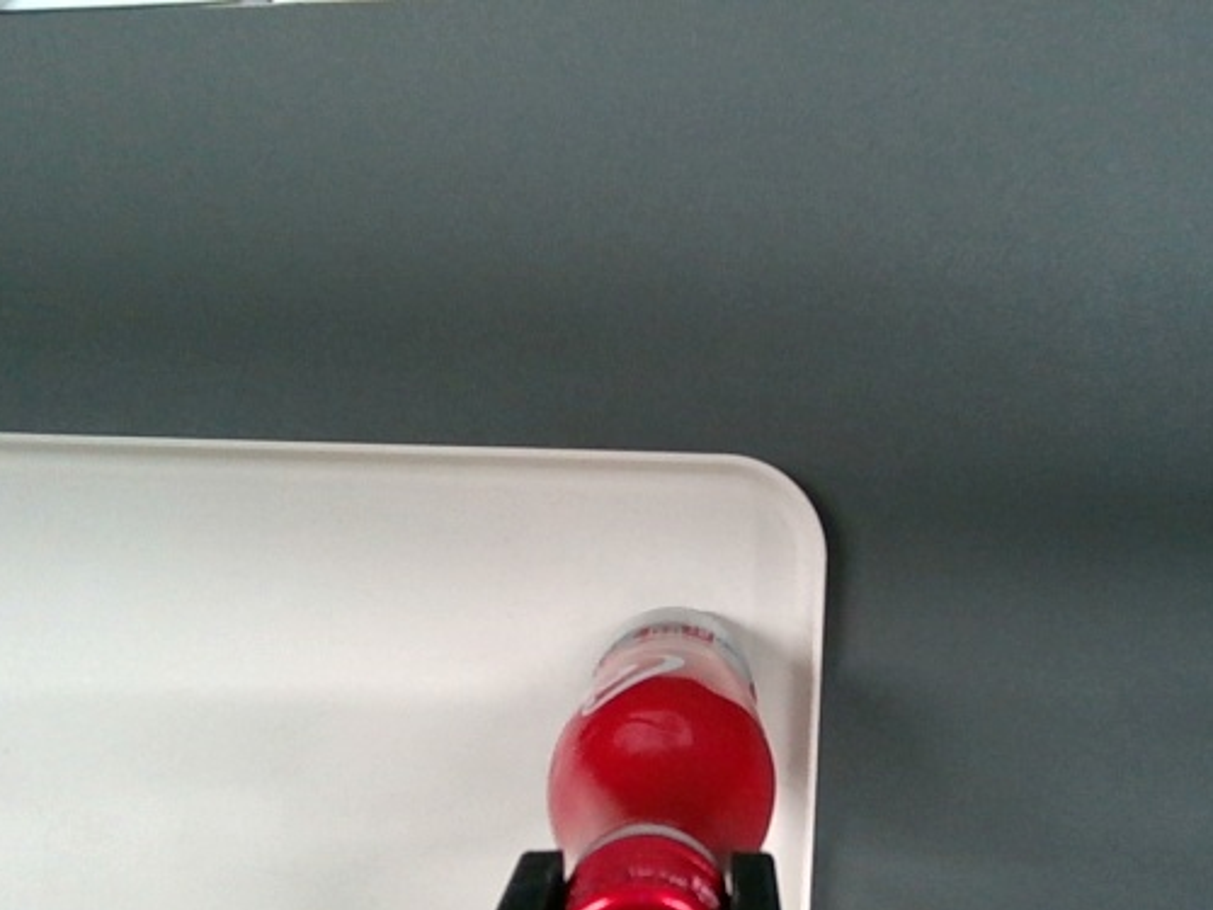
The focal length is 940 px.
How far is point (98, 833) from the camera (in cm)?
34.2
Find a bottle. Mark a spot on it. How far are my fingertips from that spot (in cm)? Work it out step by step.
Where the fingertips would meet: at (634, 905), depth ~ 15.5 cm
Bottle: at (663, 763), depth ~ 18.6 cm
Ahead = object depth - fingertip depth = 18.6 - 15.5 = 3.1 cm
Right of the fingertips ~ 0.4 cm
Down from the fingertips ~ -1.8 cm
Total distance = sqrt(ahead**2 + right**2 + down**2) = sqrt(3.1**2 + 0.4**2 + (-1.8)**2) = 3.6 cm
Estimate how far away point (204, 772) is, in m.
0.339
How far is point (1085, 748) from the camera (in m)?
0.316
